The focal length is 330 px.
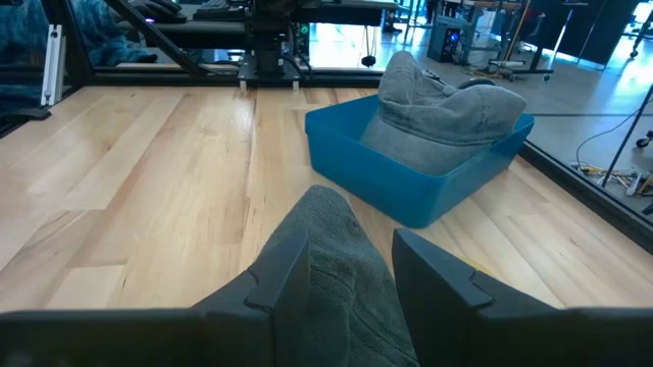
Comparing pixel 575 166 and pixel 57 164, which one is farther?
pixel 575 166

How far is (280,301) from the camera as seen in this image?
6.1 centimetres

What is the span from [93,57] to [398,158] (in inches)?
26.49

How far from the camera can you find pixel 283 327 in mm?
63

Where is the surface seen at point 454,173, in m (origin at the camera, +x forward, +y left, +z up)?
(0.302, -0.120, 0.011)

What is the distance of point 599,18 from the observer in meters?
4.276

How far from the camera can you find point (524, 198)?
38.9 cm

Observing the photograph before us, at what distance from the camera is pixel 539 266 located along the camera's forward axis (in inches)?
11.59

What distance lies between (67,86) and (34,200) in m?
0.403

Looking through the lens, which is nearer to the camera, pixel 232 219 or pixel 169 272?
pixel 169 272

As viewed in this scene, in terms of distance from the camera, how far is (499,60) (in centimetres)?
457.1

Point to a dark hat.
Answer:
[342,261]

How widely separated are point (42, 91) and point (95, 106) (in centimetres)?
14.0

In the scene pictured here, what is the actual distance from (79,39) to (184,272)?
59.1 centimetres

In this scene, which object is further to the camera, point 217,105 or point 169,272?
point 217,105

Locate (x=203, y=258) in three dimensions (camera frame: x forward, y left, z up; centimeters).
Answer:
(28.2, 10.3, -6.2)

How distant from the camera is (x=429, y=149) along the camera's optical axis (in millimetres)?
367

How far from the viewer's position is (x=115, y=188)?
1.189 feet
